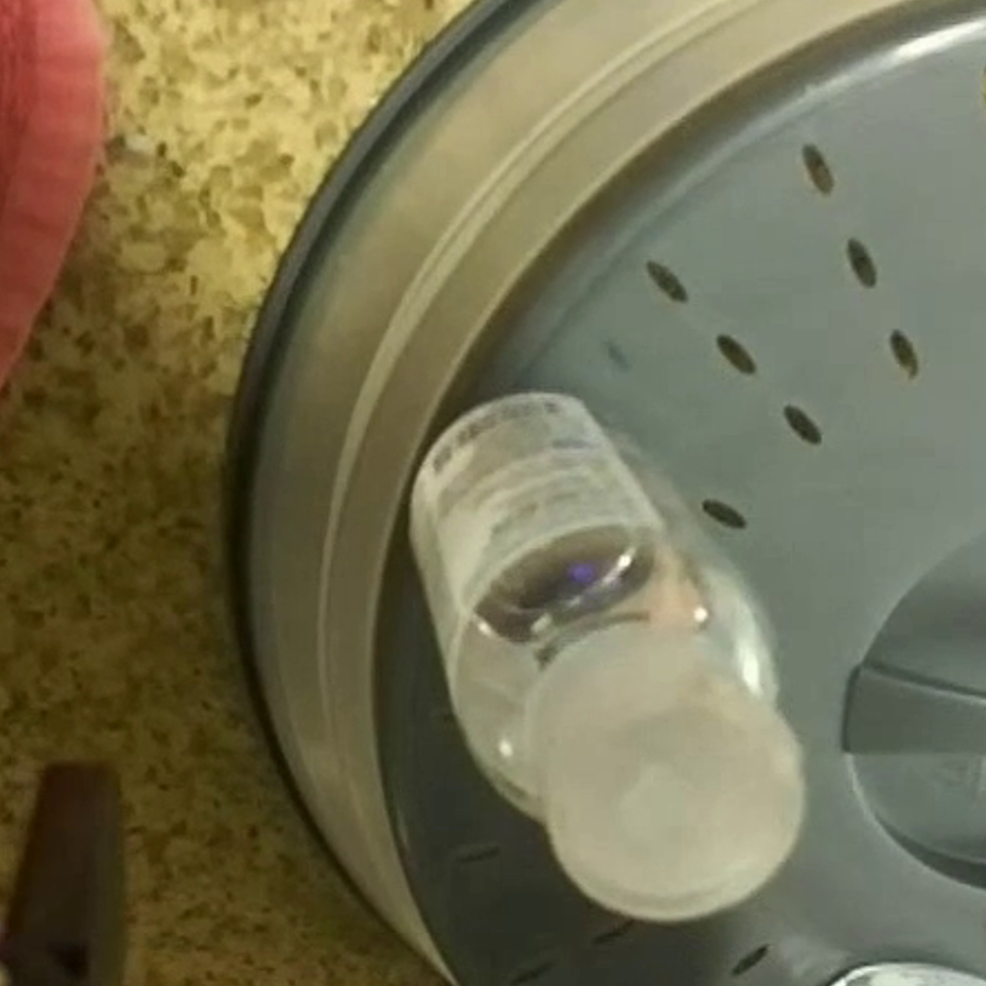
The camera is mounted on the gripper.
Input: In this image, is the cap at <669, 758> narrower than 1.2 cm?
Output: Nope.
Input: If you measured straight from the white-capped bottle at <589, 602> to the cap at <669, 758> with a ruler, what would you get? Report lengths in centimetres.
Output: 2.4 cm.
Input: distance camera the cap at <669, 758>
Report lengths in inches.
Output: 5.9 in.
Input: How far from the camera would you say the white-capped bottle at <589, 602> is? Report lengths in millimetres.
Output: 168 mm.
